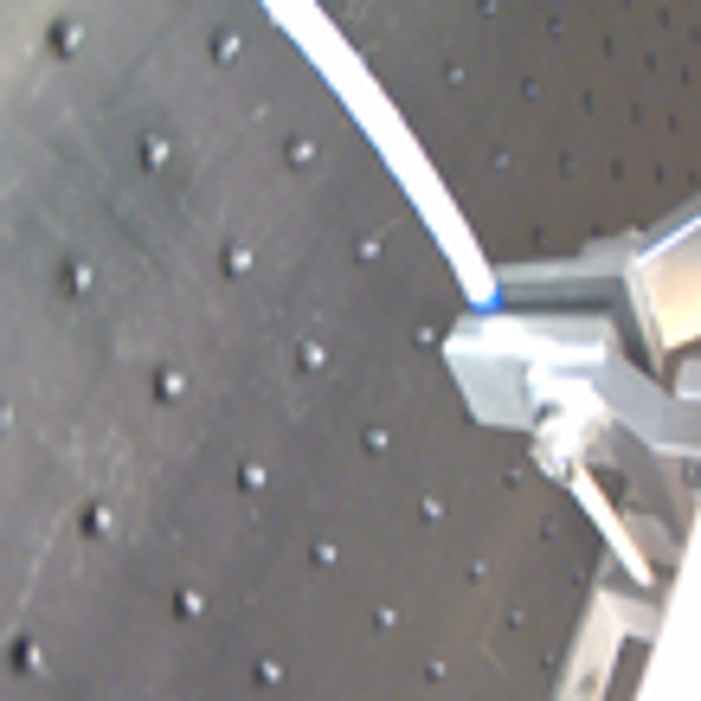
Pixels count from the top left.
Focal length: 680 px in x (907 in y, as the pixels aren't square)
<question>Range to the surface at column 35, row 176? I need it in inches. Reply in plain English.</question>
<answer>Measured from the camera, the surface at column 35, row 176 is 4.4 inches away.</answer>
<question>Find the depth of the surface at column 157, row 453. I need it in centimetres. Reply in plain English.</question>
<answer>In camera coordinates, the surface at column 157, row 453 has a depth of 12.7 centimetres.</answer>
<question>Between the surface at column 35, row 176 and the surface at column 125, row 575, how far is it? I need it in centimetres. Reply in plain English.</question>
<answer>The straight-line distance between the surface at column 125, row 575 and the surface at column 35, row 176 is 5.9 centimetres.</answer>
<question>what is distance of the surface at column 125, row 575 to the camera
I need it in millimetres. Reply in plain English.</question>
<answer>The distance from the camera to the surface at column 125, row 575 is 123 millimetres.</answer>
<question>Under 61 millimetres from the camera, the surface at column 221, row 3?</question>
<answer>no</answer>
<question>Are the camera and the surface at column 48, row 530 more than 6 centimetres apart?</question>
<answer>yes</answer>
